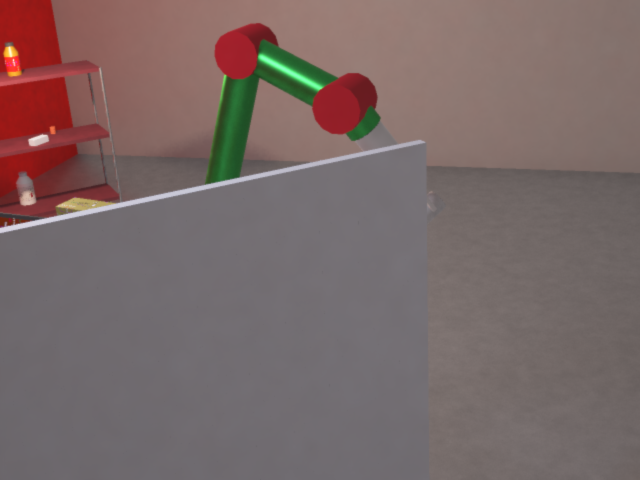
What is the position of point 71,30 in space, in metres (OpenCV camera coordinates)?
(-1.608, -1.356, 5.499)

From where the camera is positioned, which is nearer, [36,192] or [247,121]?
[247,121]

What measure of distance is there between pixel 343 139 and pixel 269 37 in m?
3.396

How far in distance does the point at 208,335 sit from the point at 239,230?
18.0 centimetres

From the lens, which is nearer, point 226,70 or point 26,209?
point 226,70

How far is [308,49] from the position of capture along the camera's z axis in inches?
200.93

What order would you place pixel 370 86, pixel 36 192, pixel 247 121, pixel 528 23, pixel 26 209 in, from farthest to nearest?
pixel 36 192 > pixel 528 23 > pixel 26 209 > pixel 247 121 > pixel 370 86

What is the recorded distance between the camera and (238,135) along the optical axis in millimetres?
1948

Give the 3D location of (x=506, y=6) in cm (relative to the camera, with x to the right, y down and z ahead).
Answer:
(103.0, -128.9, 469.1)

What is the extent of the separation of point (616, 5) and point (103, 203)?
11.682 ft

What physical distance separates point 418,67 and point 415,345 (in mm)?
3610

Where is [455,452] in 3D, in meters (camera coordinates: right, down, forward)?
(0.414, 0.650, 2.598)

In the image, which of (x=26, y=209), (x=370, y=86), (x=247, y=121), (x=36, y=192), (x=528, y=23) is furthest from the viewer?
(x=36, y=192)

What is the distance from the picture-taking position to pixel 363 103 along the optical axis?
1.721 m

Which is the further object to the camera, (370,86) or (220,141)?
(220,141)

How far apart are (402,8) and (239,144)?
316.1 cm

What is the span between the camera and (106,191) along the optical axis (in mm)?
3440

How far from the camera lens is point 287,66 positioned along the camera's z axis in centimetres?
179.4

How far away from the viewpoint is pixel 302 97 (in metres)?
1.787

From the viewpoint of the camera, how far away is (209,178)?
201.2 centimetres

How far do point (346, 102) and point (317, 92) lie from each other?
0.270ft

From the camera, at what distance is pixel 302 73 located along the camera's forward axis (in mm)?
1777

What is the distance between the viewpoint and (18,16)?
5148 mm
